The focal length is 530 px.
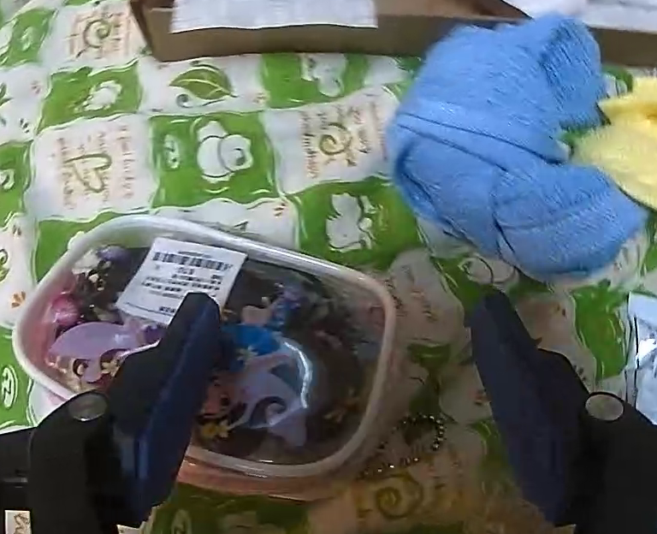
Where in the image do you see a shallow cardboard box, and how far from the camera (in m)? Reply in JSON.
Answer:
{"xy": [287, 43], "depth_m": 0.197}

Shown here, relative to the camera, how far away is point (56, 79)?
197 millimetres

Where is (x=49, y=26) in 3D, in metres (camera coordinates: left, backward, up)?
(0.134, -0.203, 0.106)

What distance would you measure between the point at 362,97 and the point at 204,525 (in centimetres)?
16.4

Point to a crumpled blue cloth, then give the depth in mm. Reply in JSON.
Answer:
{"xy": [500, 154], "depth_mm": 152}

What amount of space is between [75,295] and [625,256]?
19.2 cm

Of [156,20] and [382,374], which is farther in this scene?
[156,20]

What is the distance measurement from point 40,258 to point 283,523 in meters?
0.119

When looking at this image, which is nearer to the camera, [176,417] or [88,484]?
[88,484]

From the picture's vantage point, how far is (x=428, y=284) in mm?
170

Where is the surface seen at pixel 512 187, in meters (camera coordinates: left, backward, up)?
(-0.056, -0.153, 0.023)

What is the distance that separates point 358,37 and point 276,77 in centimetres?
3.7

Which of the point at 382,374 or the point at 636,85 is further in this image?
the point at 636,85

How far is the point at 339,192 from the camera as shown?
0.613 feet

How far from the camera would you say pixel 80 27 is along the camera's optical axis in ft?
0.675

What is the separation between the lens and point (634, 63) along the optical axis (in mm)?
227

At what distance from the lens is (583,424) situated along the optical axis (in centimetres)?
7.6

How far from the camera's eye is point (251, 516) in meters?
0.129

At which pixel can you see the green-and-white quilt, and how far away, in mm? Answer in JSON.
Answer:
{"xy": [30, 120], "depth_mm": 186}

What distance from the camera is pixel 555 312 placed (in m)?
0.170
